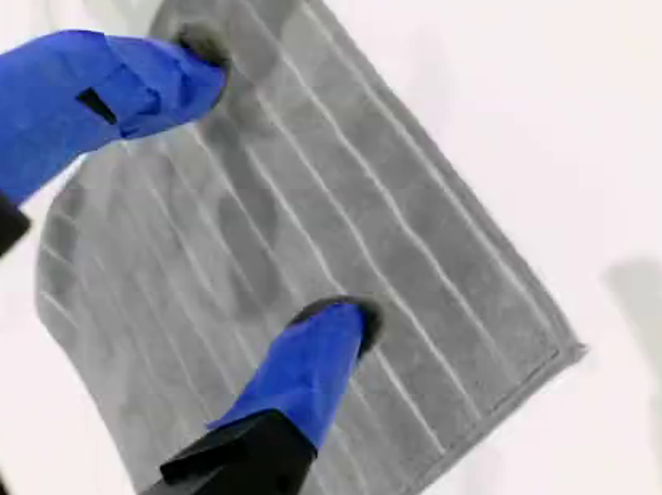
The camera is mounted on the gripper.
the striped cloth near (414,257) distance from the spot at pixel (302,260) (m): 0.069
the striped cloth near (414,257) depth from viewpoint (m): 0.307
d_depth(the spot at pixel (8,396), the spot at pixel (561,236)) (m): 0.352
closest to lens, the spot at pixel (568,450) or the spot at pixel (64,460): spot at pixel (568,450)
dist the spot at pixel (617,396) to the spot at pixel (64,460) (m): 0.426
estimated depth of the spot at pixel (617,396) (m): 0.245
Euclidean the spot at pixel (561,236)–the spot at pixel (8,396) (m): 0.504
the spot at pixel (427,263) depth from viewpoint (m): 0.302
